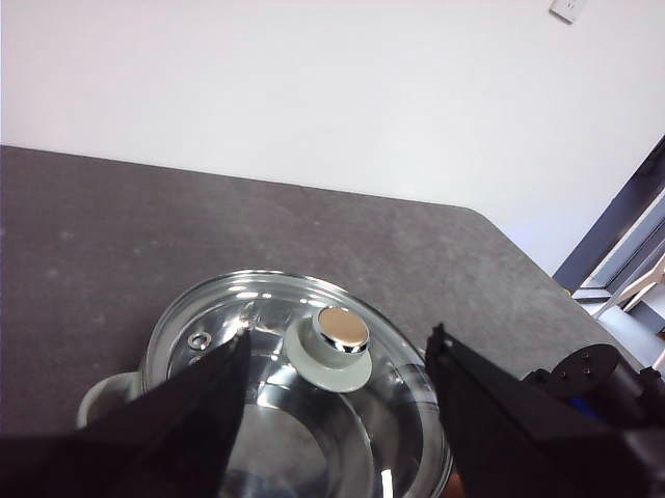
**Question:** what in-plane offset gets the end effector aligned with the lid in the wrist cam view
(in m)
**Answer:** left by 0.001 / down by 0.246

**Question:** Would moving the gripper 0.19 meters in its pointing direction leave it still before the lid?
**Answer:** yep

